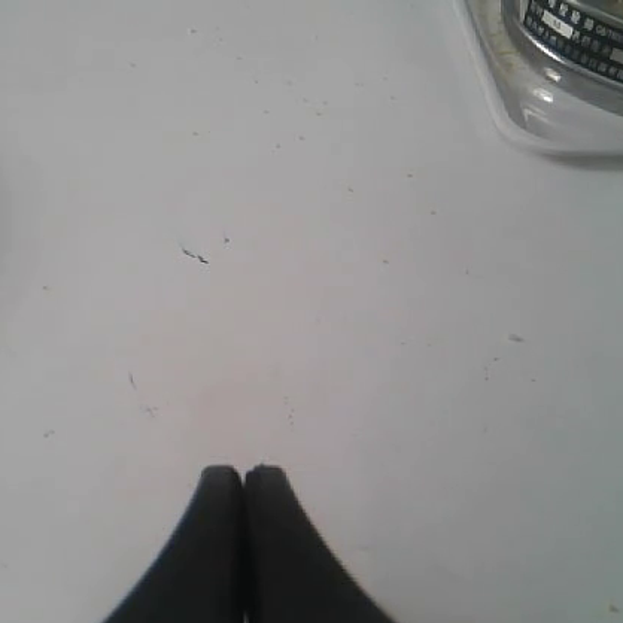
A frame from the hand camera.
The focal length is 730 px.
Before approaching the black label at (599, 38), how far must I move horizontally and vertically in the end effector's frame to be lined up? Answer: The sideways and vertical offset from the gripper's axis to the black label at (599, 38) is 17.2 centimetres right and 7.6 centimetres up.
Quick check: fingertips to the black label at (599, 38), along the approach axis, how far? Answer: About 27.4 centimetres.
